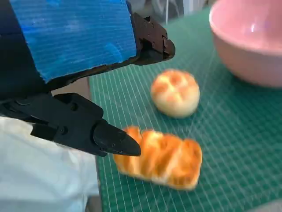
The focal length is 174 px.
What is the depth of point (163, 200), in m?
0.20
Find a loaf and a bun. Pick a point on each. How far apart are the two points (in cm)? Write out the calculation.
Loaf: pixel (160, 157), depth ≈ 18.6 cm
Bun: pixel (175, 93), depth ≈ 25.0 cm
Offset across the image ≈ 7.9 cm
Depth offset = 25.0 − 18.6 = 6.4 cm
Total distance = √(offset across the image² + depth offset²) = √(7.9² + 6.4²) = 10.2 cm
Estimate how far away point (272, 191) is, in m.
0.18
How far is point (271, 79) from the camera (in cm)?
22.7
